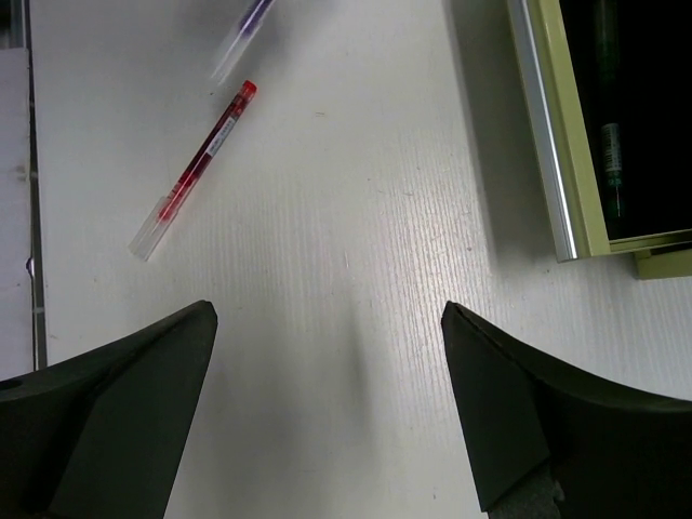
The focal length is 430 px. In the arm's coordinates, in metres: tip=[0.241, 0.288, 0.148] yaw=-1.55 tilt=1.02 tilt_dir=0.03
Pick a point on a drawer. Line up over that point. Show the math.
Drawer: at (640, 216)
Where the gripper would land: (338, 317)
Error right in the picture ≈ 0.190 m
Error up in the picture ≈ 0.064 m
Picture right, in the arm's axes = (cos(yaw), sin(yaw)) = (cos(-1.55), sin(-1.55)) = (0.021, -1.000)
Picture up, in the arm's axes = (-sin(yaw), cos(yaw)) = (1.000, 0.021)
Move = error right · picture right + error up · picture up = 0.190 · (0.021, -1.000) + 0.064 · (1.000, 0.021) = (0.068, -0.189) m
Target = tip + move = (0.241, 0.288) + (0.068, -0.189) = (0.309, 0.099) m
Distance to move = √(0.068² + (-0.189)²) = 0.201 m
Lined up before moving (within 0.02 m)? 0.201 ≥ 0.02, so no
